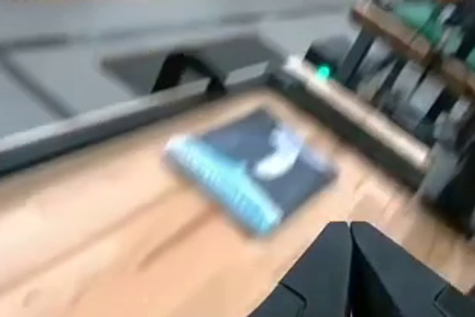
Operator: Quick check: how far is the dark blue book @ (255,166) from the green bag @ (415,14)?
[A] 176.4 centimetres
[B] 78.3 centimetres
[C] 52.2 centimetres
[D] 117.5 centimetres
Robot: A
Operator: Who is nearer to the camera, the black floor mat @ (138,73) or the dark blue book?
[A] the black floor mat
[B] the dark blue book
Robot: B
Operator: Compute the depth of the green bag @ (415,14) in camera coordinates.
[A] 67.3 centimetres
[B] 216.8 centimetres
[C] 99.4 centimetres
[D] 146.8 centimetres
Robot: B
